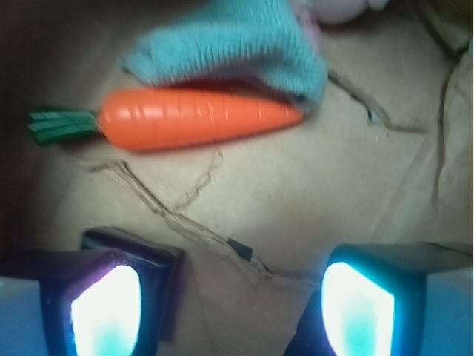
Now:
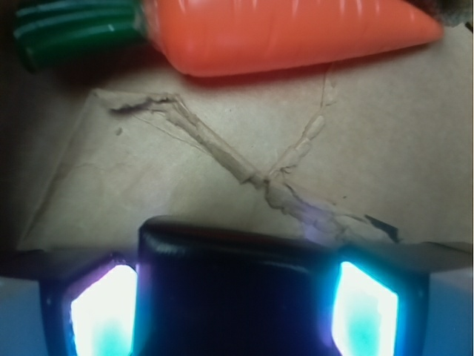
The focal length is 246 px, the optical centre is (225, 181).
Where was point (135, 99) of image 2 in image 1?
[100, 160]
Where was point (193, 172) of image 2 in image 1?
[128, 204]
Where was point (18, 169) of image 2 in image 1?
[38, 196]
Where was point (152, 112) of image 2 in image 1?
[109, 169]
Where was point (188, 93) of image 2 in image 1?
[130, 159]
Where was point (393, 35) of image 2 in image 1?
[249, 125]
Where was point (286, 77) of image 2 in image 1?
[188, 149]
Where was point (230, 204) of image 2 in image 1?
[147, 225]
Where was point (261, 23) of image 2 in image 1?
[153, 129]
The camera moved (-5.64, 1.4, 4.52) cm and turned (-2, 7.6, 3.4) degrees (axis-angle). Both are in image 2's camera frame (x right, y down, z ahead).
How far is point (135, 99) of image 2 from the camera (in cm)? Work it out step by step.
Same point in image 1: (100, 160)
Lens distortion: small
Corrected for the turn = (100, 160) rotated by (2, -7.6, -3.4) degrees = (54, 158)
Parallax in x = 54 − 135 = -81 px
Pixels from centre = 54 − 225 = -171 px
Depth = (focal length × move right − pixels from centre × move ahead) / parallax = (246 × (-5.64) − (-171) × 4.52) / (-81) = (-1387.44 − (-772.92)) / (-81) = -614.52 / (-81) = 7.6 cm
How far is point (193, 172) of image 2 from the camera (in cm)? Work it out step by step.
Same point in image 1: (128, 204)
Lens distortion: small
Corrected for the turn = (128, 204) rotated by (2, -7.6, -3.4) degrees = (90, 204)
Parallax in x = 90 − 193 = -103 px
Pixels from centre = 90 − 225 = -135 px
Depth = (focal length × move right − pixels from centre × move ahead) / parallax = (246 × (-5.64) − (-135) × 4.52) / (-103) = (-1387.44 − (-610.2)) / (-103) = -777.24 / (-103) = 7.5 cm
